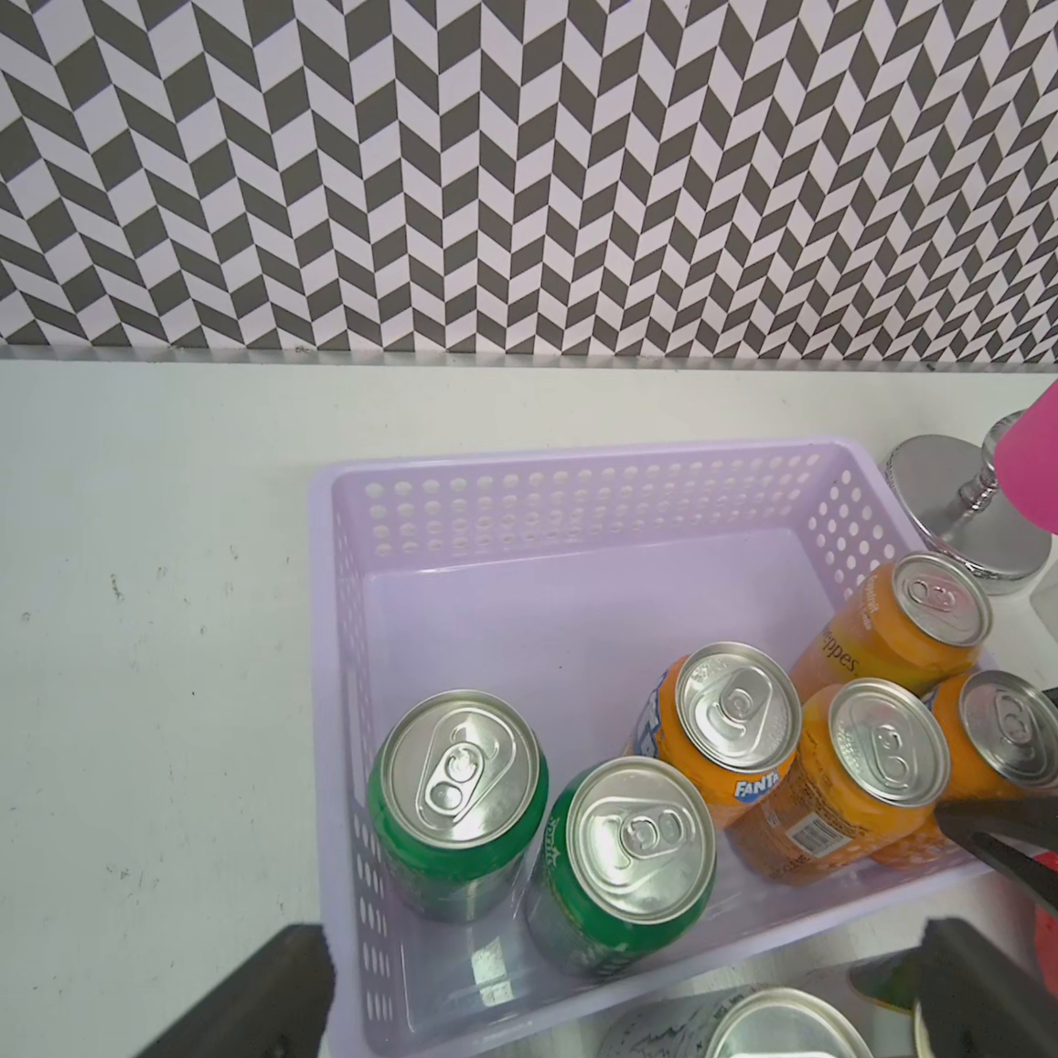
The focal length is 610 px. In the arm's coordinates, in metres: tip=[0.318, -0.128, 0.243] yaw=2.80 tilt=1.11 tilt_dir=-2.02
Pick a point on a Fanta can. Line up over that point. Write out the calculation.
Fanta can: at (709, 752)
Going straight down, the gripper lands at: (490, 1019)
Offset right in the picture ~ 0.071 m
Offset up in the picture ~ 0.076 m
Picture right, in the arm's axes = (cos(yaw), sin(yaw)) = (cos(2.80), sin(2.80)) = (-0.942, 0.335)
Picture up, in the arm's axes = (-sin(yaw), cos(yaw)) = (-0.335, -0.942)
Move = offset right * picture right + offset up * picture up = 0.071 * (-0.942, 0.335) + 0.076 * (-0.335, -0.942) = (-0.092, -0.048) m
New position = tip + move = (0.318, -0.128) + (-0.092, -0.048) = (0.226, -0.176) m
Distance to move = sqrt((-0.092)**2 + (-0.048)**2) = 0.104 m
Already lined up (within 0.02 m)? 0.104 >= 0.02, so no
